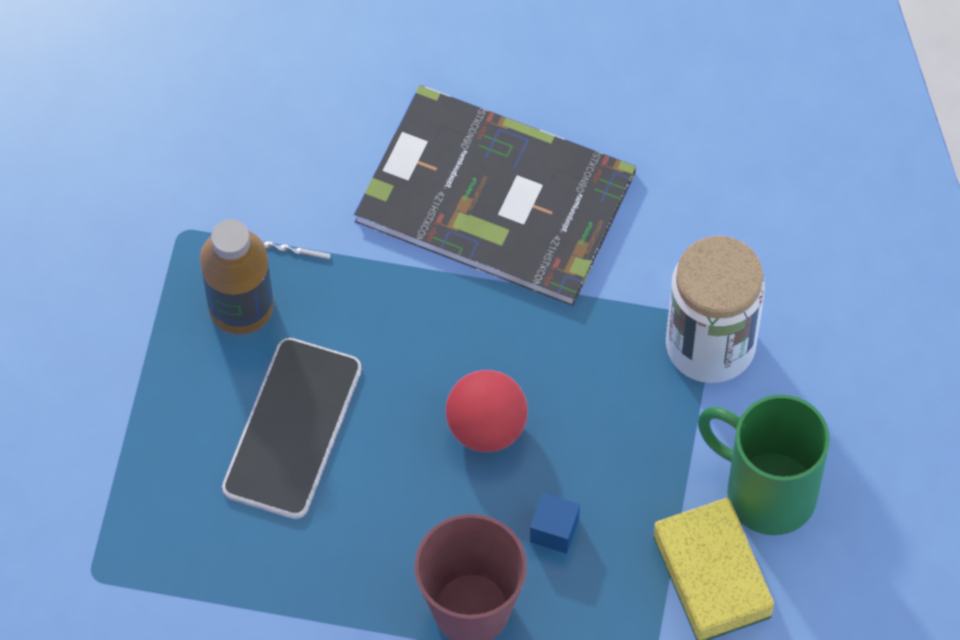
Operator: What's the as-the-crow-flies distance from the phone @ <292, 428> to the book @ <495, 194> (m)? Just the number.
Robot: 0.27
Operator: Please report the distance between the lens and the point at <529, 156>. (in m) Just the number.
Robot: 2.89
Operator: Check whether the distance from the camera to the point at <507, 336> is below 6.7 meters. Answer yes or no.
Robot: Yes
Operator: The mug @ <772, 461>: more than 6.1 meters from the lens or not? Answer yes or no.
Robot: No
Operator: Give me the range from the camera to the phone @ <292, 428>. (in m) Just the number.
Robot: 2.78
